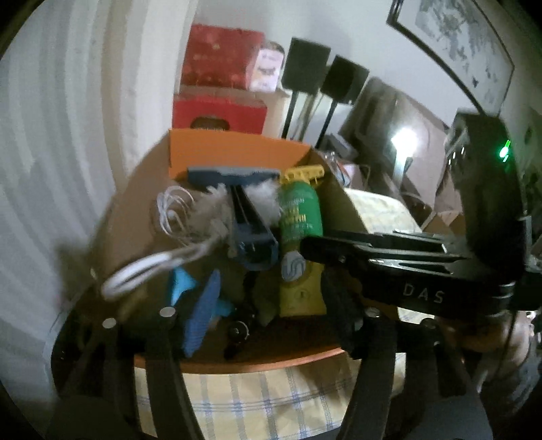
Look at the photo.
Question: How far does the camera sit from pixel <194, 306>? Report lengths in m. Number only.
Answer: 0.081

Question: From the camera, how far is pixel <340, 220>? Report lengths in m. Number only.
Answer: 0.256

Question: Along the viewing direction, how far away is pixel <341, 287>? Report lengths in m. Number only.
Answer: 0.096

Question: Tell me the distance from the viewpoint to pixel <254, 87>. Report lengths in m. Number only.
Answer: 0.613

